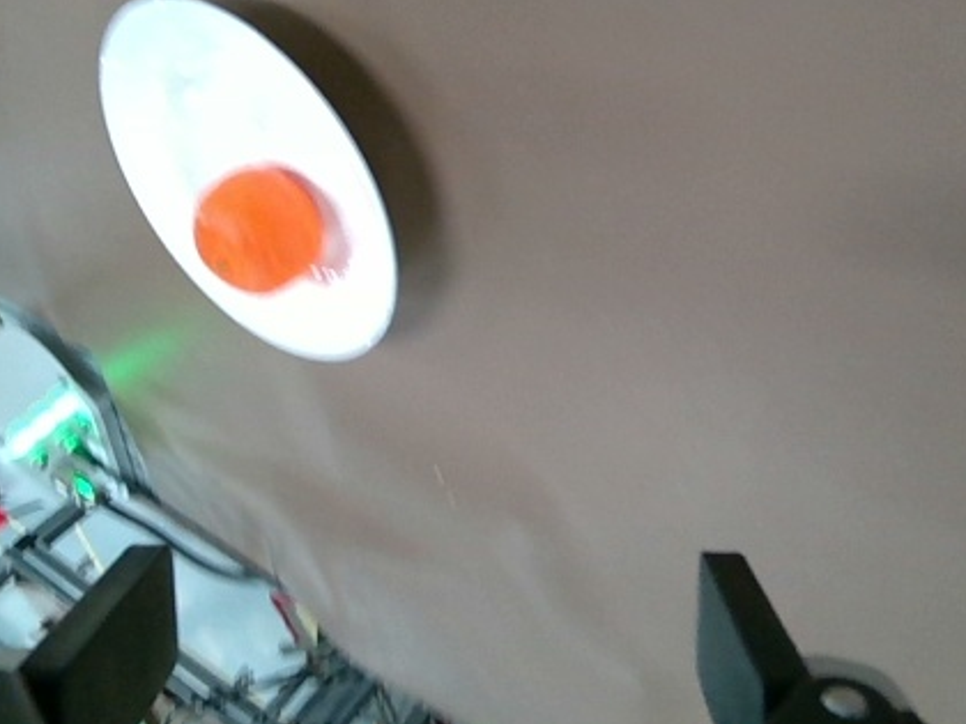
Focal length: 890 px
Input: For someone standing in front of the camera and facing it, is the orange at (258, 221) to their right or left?
A. right B. left
Output: A. right
Input: If the camera turned toward the plate at (208, 99) and badly overshot, from which edge of the view would the plate at (208, 99) leave, left or right?
A. left B. right
Output: B. right
